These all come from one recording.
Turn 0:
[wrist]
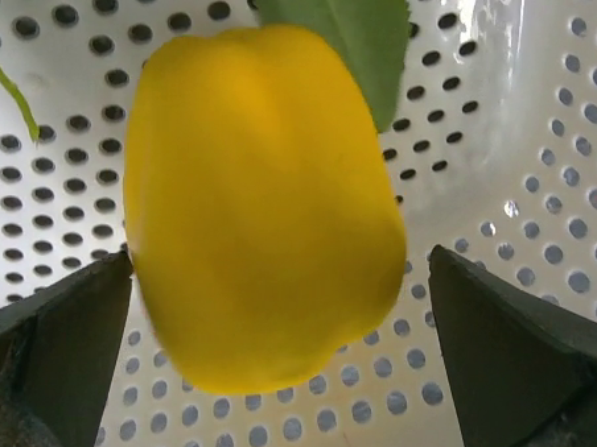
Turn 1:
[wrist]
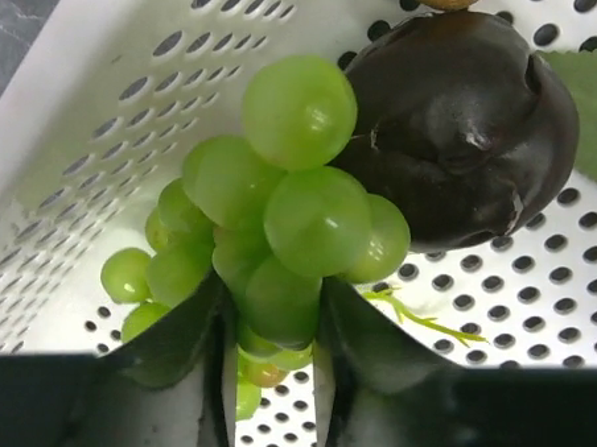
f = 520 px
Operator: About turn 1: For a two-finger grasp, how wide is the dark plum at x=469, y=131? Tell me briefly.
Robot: The estimated width of the dark plum at x=469, y=131 is 5.2 cm.
